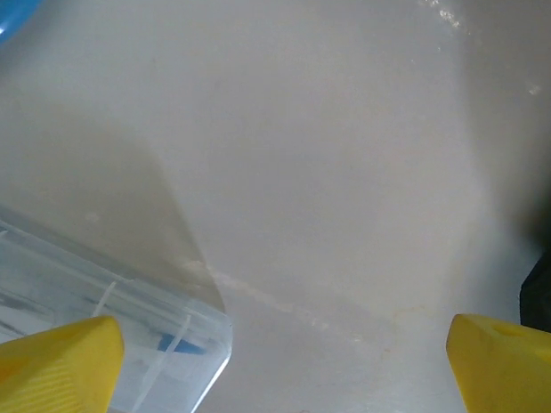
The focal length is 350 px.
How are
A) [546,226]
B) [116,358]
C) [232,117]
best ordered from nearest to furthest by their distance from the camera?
[116,358] < [232,117] < [546,226]

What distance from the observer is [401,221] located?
0.432 ft

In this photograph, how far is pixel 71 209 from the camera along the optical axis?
118 mm

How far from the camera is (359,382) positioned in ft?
0.49

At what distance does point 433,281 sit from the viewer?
0.460ft

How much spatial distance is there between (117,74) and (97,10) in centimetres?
1.9

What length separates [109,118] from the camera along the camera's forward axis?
11.2 cm

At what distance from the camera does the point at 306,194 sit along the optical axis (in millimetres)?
125

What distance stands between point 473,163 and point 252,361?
115 millimetres

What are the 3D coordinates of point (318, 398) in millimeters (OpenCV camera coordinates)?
(18, 82, 150)

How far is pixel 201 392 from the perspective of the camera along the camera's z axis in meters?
0.14

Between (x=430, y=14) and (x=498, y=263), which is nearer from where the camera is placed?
(x=430, y=14)

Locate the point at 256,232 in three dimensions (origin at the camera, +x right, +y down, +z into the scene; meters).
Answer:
(-0.007, 0.009, 0.127)

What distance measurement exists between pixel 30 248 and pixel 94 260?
2.1 centimetres

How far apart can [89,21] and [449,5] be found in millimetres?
114

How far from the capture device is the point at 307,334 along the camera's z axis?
14.1 cm

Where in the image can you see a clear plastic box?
(182, 362)

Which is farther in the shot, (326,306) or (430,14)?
(326,306)
